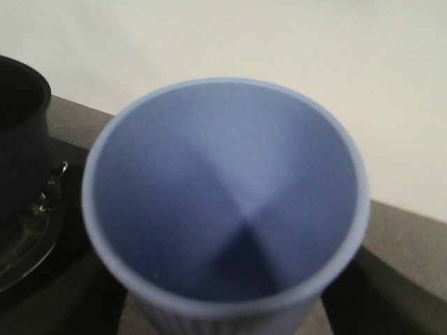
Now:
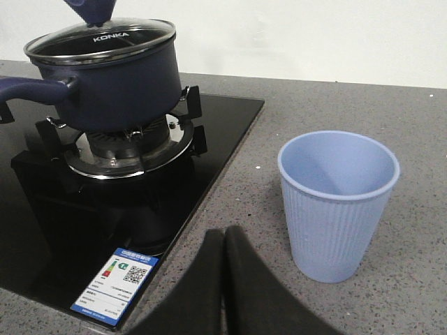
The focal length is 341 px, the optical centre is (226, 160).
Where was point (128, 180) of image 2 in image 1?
out of view
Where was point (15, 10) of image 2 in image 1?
out of view
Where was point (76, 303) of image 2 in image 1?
out of view
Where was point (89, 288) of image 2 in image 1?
out of view
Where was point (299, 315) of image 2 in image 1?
on the gripper
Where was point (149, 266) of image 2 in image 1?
out of view
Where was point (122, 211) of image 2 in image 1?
out of view
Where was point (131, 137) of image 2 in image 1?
out of view
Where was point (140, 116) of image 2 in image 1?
out of view
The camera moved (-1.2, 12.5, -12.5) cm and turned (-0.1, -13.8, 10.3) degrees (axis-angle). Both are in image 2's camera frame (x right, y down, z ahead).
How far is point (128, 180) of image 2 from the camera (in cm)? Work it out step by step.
Match in image 1: out of view, so can't triangulate
Depth by eye ≈ 41.9 cm
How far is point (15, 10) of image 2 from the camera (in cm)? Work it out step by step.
Match in image 1: out of view, so can't triangulate
Depth by eye ≈ 76.9 cm
